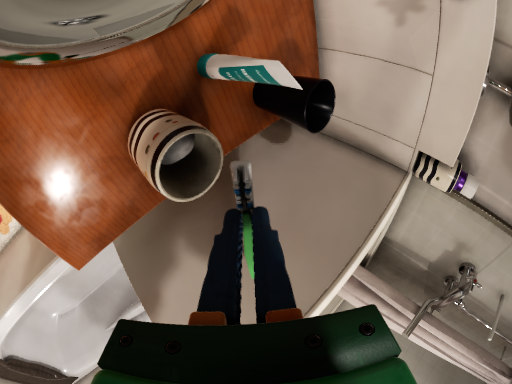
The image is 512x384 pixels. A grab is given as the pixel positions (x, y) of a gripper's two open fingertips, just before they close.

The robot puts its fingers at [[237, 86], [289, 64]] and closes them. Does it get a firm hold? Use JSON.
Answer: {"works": true}

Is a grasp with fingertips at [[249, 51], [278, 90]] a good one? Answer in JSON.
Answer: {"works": true}

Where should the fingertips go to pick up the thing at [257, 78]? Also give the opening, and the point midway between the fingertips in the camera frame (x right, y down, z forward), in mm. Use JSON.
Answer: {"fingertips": [[262, 94], [268, 53]], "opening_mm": 41, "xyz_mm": [9, -111, 193]}

